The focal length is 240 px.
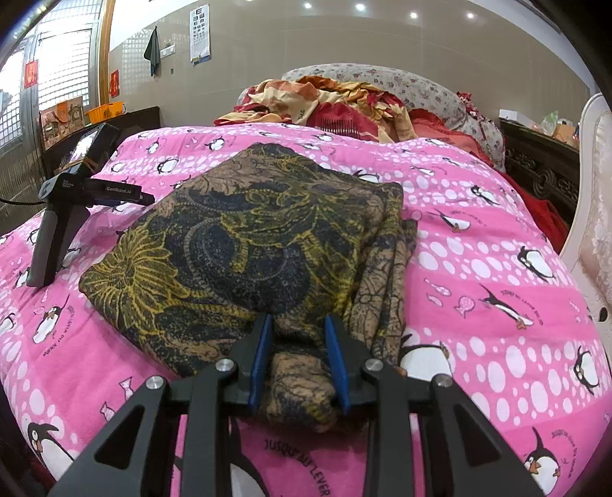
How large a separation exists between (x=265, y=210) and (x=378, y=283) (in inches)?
3.59

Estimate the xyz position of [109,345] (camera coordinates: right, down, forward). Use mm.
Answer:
(-119, 54, 108)

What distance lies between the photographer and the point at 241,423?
9.2cm

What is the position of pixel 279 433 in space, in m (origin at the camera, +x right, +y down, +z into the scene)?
(-0.008, 0.082, 0.090)

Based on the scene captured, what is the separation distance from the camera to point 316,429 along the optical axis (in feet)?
0.250

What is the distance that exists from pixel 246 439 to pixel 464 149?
3.205 ft

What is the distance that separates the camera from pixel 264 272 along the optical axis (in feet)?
0.403

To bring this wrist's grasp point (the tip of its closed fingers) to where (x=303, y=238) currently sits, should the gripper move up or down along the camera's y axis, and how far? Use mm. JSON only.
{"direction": "up", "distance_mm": 50}

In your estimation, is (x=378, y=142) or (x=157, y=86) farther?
(x=157, y=86)

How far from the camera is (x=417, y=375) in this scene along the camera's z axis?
0.326ft

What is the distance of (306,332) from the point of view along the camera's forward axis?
11.3 cm

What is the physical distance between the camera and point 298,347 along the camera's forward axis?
0.364 ft

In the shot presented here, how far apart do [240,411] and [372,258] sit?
0.115 meters

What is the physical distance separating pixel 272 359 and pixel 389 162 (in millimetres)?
339

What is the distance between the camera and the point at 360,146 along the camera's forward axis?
0.435 metres

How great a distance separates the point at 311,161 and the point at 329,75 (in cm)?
88.2

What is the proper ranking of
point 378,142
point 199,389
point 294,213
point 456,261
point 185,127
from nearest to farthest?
point 199,389 → point 294,213 → point 456,261 → point 185,127 → point 378,142

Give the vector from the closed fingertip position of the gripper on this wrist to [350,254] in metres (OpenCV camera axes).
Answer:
(0.031, -0.040, 0.008)

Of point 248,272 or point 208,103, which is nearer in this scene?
point 248,272

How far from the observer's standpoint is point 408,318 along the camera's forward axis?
13.1 cm

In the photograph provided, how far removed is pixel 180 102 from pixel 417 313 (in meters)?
1.948

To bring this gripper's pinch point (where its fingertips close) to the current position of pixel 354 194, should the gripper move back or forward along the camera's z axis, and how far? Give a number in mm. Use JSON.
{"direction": "forward", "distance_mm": 65}

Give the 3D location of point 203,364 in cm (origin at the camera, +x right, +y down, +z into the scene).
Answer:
(-4.0, 4.5, 9.0)

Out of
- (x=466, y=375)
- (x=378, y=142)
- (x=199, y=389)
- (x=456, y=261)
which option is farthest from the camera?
(x=378, y=142)

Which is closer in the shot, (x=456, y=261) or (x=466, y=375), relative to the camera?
(x=466, y=375)

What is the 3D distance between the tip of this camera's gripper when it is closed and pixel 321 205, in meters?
0.085

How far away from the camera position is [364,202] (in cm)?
18.3
